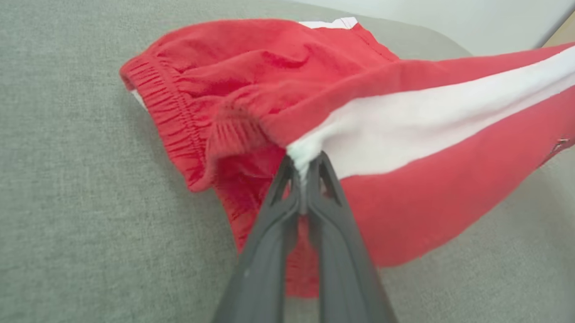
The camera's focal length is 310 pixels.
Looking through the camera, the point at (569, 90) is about 19.5 centimetres away.
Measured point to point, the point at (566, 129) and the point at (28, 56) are 36.2 centimetres apart.
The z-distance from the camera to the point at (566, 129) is 19.7 centimetres.
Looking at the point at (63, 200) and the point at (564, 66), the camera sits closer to the point at (63, 200).
